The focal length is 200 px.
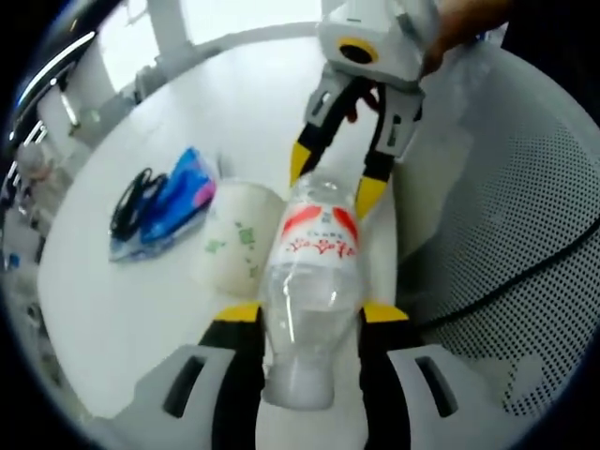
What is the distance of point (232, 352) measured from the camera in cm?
6.1

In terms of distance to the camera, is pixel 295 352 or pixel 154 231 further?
pixel 154 231

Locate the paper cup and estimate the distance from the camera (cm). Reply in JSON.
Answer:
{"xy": [234, 246], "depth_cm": 13.2}

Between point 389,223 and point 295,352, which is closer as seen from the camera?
point 295,352

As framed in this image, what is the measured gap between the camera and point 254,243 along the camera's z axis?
135 mm

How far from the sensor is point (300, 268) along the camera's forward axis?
93mm

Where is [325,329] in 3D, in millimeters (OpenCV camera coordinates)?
(8, 48, 79)

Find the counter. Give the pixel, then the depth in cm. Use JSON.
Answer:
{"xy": [234, 103], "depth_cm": 38.5}

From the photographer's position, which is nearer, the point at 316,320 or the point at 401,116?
the point at 316,320

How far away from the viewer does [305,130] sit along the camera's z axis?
0.167 metres

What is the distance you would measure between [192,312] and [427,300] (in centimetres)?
21.9

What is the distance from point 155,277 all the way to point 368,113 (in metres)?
0.415

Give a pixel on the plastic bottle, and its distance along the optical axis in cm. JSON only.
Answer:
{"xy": [314, 281], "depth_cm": 9.0}

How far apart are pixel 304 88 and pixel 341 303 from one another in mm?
466

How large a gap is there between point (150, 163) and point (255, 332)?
1.325 feet

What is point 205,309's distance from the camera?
15.9 cm

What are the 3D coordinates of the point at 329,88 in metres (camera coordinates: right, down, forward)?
(0.019, -0.116, 0.147)

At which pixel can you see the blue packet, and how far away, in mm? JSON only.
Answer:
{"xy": [169, 202], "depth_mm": 199}

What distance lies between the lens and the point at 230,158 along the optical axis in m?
0.269

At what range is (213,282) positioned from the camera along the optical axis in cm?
12.5

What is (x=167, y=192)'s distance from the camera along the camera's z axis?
199 mm
